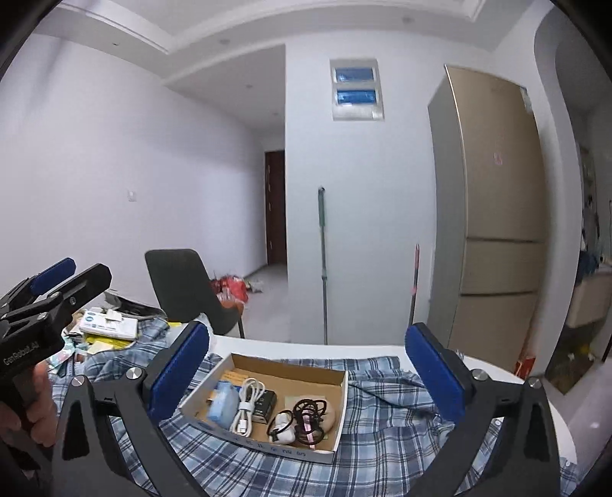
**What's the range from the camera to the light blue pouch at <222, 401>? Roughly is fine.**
Approx. 0.29m

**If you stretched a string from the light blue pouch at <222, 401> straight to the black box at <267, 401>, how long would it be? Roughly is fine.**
Approx. 0.08m

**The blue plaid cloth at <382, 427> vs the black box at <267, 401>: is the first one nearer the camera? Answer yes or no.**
Yes

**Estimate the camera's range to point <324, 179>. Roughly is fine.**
Approx. 1.40m

